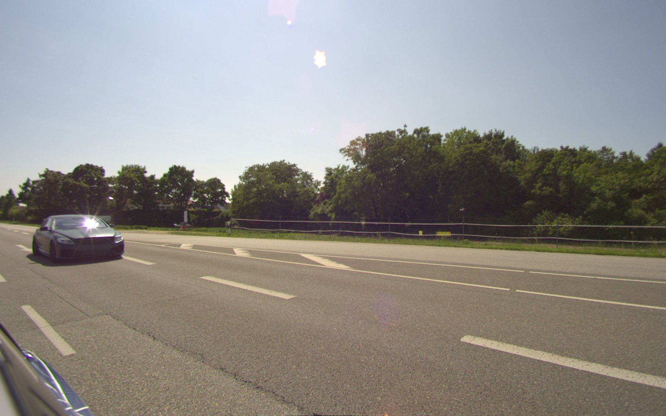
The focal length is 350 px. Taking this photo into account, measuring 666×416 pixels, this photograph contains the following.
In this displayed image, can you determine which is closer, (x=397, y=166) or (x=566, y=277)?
(x=566, y=277)

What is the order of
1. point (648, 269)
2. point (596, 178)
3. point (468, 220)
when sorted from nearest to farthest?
point (648, 269), point (596, 178), point (468, 220)

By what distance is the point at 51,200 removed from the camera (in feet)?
219

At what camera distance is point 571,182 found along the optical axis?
3750 cm

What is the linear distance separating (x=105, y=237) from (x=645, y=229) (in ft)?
141

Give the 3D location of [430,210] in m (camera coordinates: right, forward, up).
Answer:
(14.93, 50.47, -0.50)

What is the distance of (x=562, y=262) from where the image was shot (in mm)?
9779

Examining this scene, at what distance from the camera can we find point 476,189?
42.9 meters

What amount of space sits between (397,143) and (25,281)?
44.6 metres

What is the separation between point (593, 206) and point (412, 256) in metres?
33.8

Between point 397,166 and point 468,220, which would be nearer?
point 468,220

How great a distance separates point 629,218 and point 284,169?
55352mm

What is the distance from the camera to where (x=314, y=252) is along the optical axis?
41.9ft

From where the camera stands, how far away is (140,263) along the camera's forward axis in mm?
10339

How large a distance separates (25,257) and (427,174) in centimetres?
4674

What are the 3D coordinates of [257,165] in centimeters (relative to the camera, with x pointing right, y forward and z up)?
(-1531, 7511, 870)

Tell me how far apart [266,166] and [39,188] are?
141 feet

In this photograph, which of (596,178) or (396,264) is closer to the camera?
(396,264)

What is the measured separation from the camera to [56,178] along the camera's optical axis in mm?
66500

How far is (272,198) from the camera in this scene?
7023cm

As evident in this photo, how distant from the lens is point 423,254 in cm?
1193

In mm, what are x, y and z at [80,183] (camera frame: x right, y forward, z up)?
(-49289, 69010, 4458)

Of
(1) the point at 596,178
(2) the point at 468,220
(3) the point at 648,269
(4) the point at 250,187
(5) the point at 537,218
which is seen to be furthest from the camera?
(4) the point at 250,187
